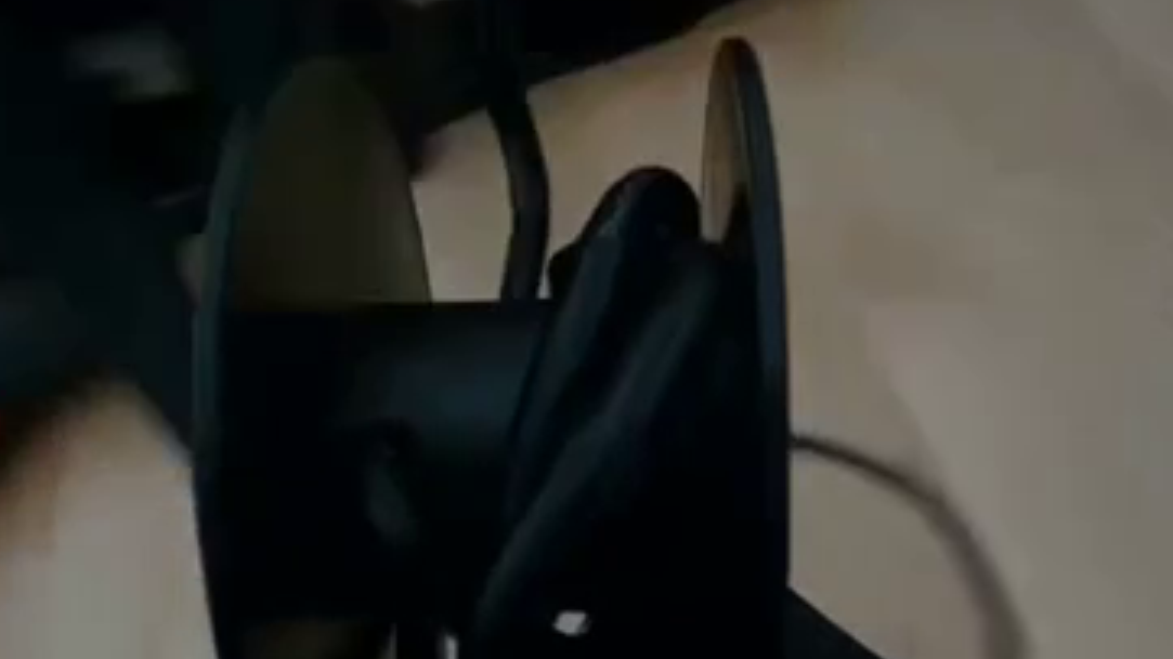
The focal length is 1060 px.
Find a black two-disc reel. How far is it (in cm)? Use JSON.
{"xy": [489, 472], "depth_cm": 10.5}
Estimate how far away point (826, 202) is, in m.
0.379
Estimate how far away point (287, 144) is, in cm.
11.2
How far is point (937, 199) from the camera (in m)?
0.366
